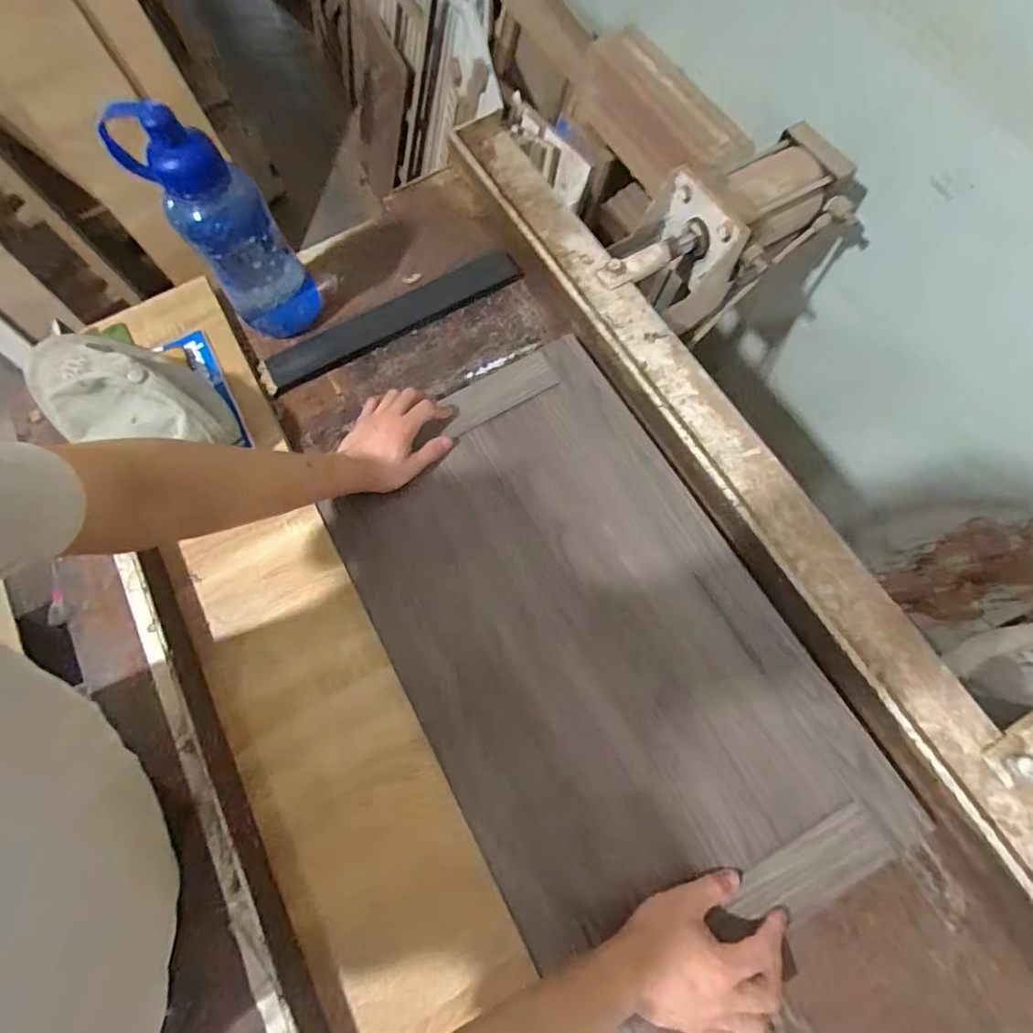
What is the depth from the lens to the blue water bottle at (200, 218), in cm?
59.2
